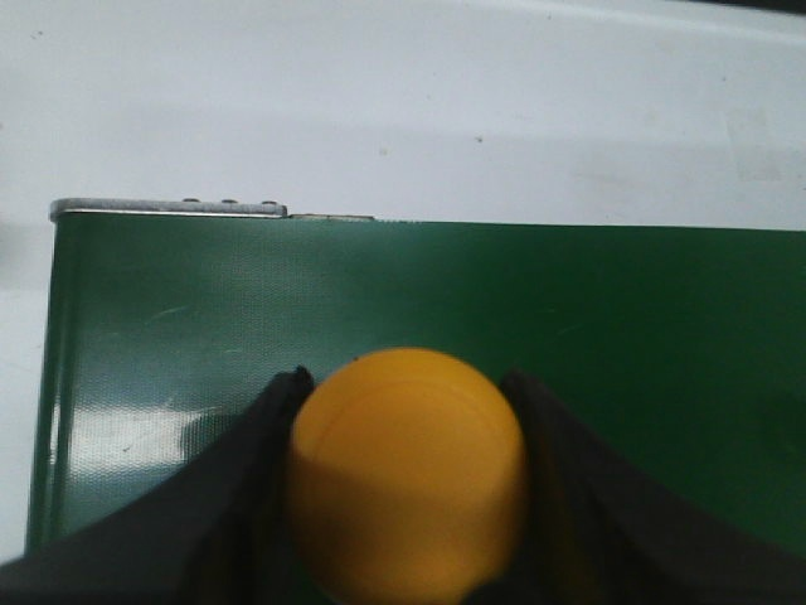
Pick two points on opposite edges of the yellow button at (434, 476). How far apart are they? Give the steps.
Physical size ≈ 3.9 cm
Edge pixels: (287, 476), (525, 476)
Apparent size = 525 - 287 = 238 px
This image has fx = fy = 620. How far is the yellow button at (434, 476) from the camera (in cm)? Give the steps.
Depth = focal length × physical size / apparent size = 620 × 3.9 / 238 = 10.2 cm
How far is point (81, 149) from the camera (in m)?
0.289
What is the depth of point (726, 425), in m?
0.246
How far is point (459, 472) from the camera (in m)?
0.097
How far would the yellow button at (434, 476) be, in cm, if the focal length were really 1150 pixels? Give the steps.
Depth = focal length × physical size / apparent size = 1150 × 3.9 / 238 = 18.8 cm
